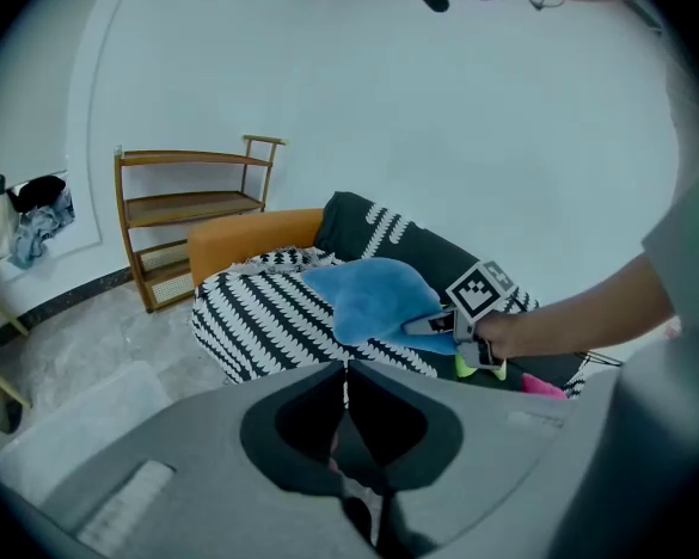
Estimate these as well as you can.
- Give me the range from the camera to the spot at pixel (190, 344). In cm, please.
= 58.8
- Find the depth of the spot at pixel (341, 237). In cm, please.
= 78.9
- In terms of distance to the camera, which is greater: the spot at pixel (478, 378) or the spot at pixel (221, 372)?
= spot at pixel (221, 372)
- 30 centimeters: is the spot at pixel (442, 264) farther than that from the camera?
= yes
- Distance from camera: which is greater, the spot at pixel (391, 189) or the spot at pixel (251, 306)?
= spot at pixel (391, 189)
